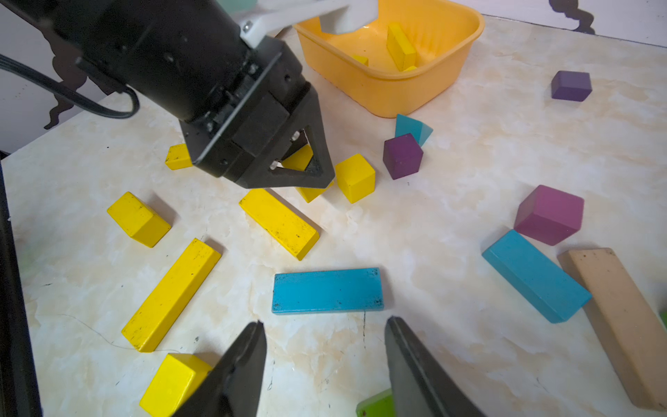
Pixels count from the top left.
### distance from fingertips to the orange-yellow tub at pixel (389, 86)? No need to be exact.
0.24 m.

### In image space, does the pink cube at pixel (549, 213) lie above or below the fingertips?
Above.

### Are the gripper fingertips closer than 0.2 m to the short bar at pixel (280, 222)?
Yes.

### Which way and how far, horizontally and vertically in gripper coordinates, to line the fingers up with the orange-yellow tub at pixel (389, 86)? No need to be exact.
0.07 m to the right / 0.08 m up.

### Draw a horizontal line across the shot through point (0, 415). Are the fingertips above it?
Yes.

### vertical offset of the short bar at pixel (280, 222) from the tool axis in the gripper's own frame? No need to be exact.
0.03 m down.

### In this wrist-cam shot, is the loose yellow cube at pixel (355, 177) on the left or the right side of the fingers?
Right.

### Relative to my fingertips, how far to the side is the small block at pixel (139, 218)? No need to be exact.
0.19 m to the left.

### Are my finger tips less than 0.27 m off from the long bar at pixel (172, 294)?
Yes.

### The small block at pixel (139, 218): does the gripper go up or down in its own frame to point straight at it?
Down.

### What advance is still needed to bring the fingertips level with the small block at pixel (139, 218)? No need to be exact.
0.14 m.

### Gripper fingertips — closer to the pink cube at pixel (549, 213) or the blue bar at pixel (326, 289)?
The blue bar.

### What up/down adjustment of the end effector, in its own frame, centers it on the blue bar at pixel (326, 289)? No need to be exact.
0.06 m down.

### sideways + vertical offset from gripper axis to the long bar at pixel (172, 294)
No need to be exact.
0.14 m to the left / 0.08 m down.

